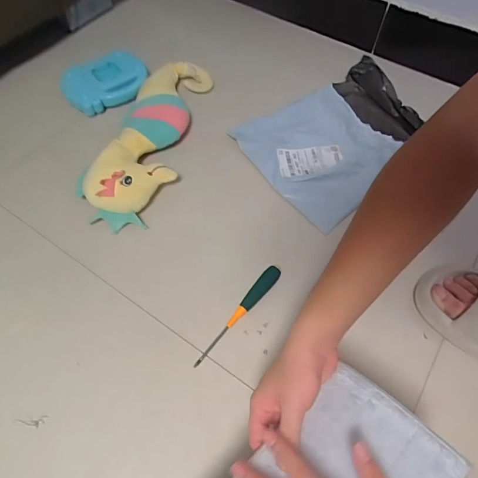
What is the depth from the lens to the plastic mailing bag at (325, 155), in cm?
74.2
